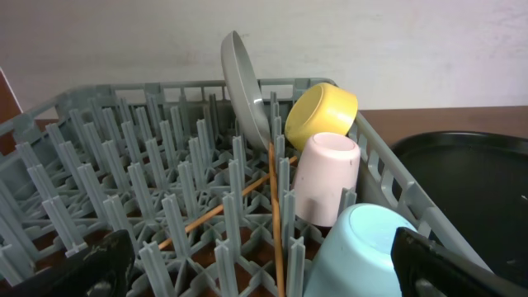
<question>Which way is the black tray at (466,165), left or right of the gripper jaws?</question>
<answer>right</answer>
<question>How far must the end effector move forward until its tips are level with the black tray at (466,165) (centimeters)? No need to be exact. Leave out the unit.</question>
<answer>29</answer>
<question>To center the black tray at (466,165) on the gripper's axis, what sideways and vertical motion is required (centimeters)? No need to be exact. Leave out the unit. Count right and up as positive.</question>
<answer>[31, -13]</answer>
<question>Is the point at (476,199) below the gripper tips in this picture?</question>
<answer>no</answer>
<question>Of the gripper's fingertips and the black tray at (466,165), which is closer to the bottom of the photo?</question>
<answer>the gripper's fingertips</answer>
